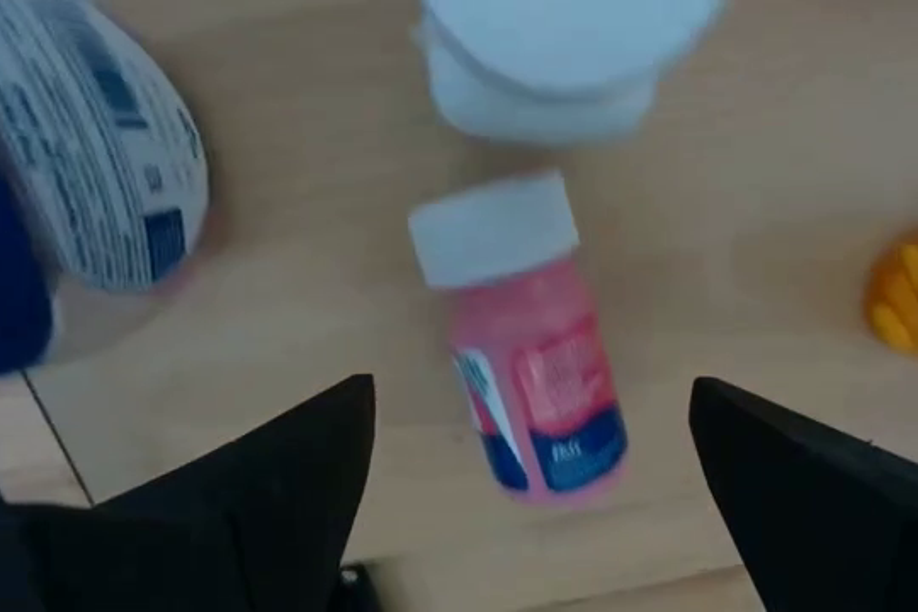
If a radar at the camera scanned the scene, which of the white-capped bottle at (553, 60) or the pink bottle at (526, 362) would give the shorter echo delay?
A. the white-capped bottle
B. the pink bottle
A.
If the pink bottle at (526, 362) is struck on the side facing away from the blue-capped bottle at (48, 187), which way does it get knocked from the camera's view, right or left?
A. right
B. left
B.
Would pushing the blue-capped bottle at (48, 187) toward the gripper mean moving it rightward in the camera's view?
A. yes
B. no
A.
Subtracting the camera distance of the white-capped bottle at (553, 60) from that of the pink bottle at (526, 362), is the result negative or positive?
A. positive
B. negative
A.
